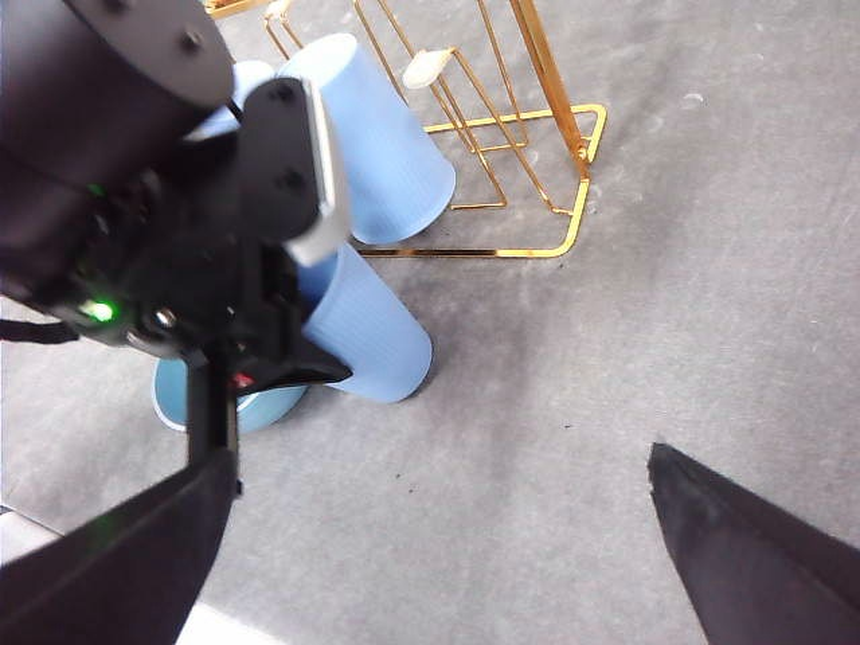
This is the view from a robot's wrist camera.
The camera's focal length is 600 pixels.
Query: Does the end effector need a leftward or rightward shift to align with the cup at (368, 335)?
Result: Left
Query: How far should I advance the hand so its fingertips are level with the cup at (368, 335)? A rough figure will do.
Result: About 18 cm
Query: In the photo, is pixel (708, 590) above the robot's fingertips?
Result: No
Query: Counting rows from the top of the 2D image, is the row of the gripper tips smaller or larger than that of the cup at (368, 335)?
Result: Larger
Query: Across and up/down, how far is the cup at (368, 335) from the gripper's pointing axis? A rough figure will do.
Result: 4 cm to the left, 5 cm down
